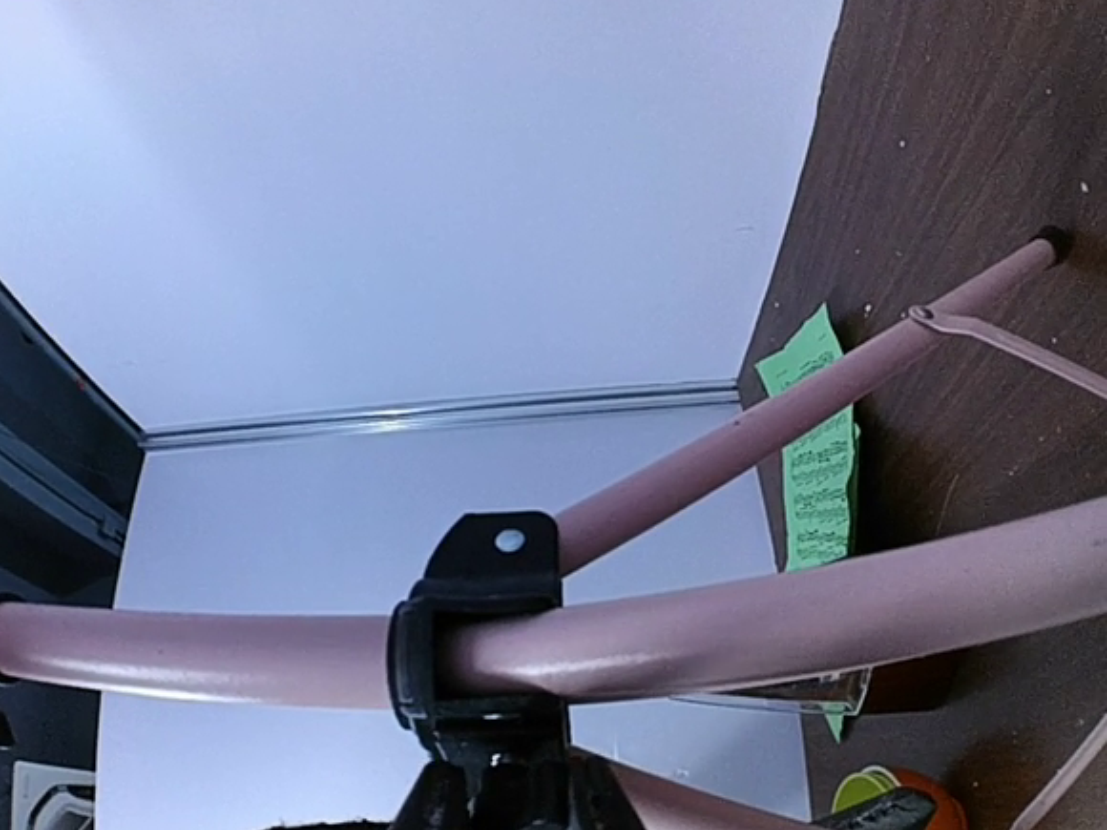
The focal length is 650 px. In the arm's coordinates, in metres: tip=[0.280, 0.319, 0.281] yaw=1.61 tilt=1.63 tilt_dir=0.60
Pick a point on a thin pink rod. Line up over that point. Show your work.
Thin pink rod: at (1033, 573)
Going straight down, the gripper lands at: (515, 787)
Gap right in the image ≈ -0.026 m, after correcting for the viewing angle (in raw pixels, the point is right of the landing spot)
Gap up in the image ≈ -0.017 m, after correcting for the viewing angle (in raw pixels, the point is above the landing spot)
Image right, in the arm's axes = (cos(yaw), sin(yaw)) = (cos(1.61), sin(1.61)) = (-0.039, 0.999)
Image up, in the arm's axes = (-sin(yaw), cos(yaw)) = (-0.999, -0.039)
Move = gap right · image right + gap up · image up = -0.026 · (-0.039, 0.999) + (-0.017) · (-0.999, -0.039) = (0.018, -0.025) m
New position = tip + move = (0.280, 0.319) + (0.018, -0.025) = (0.298, 0.294) m
Distance to move = √(0.018² + (-0.025)²) = 0.031 m
Lined up to begin with (within 0.02 m)? 0.031 ≥ 0.02, so no
